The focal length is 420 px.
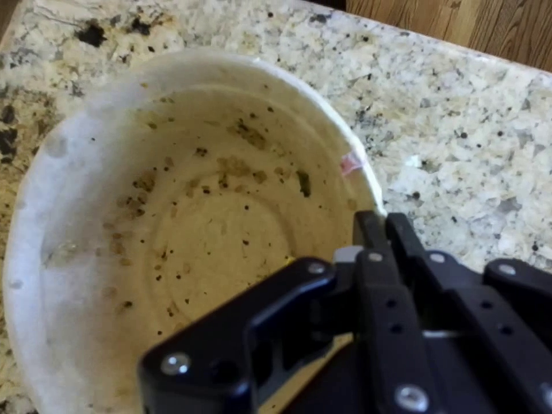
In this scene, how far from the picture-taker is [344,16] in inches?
11.02

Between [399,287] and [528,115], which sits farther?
[528,115]

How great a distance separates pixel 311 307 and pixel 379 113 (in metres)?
0.184

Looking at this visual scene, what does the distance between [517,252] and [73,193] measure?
25.0 cm

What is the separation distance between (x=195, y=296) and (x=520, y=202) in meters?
0.203

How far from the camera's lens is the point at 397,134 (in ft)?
0.870

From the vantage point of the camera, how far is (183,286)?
24.6 centimetres

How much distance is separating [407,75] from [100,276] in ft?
0.718

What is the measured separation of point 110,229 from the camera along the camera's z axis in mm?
234

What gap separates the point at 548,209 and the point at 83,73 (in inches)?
12.64

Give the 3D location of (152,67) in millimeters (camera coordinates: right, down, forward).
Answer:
(-57, -65, 201)

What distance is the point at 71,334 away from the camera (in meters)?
0.212

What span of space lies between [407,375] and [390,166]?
0.207 meters

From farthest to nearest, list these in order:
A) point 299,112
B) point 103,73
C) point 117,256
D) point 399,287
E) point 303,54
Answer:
point 103,73 > point 303,54 > point 117,256 > point 299,112 > point 399,287

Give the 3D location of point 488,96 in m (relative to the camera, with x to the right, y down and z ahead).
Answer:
(0.135, -0.070, 0.258)

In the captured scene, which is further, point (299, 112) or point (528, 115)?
point (528, 115)

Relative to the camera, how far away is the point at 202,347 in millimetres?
90

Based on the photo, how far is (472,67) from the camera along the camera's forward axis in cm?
26.2

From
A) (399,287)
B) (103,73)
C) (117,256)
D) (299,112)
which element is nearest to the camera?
(399,287)

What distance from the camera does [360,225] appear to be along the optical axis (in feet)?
0.521

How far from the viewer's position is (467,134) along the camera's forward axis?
25.8 centimetres

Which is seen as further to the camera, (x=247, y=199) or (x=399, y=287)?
(x=247, y=199)

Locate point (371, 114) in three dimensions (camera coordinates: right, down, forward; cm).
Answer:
(6.2, -6.0, 26.9)
